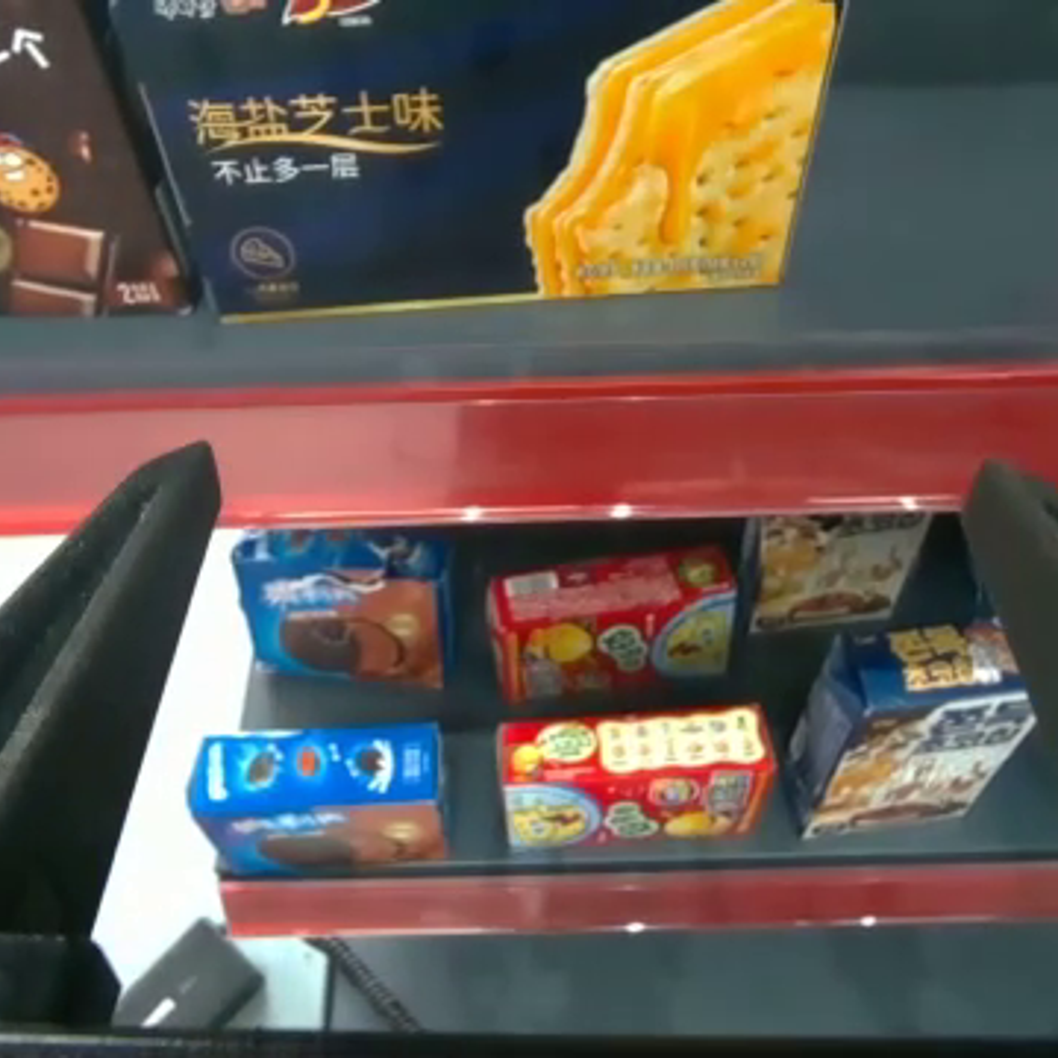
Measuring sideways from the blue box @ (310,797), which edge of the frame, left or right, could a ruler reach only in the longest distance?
Right
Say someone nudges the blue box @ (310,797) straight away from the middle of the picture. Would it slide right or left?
Left
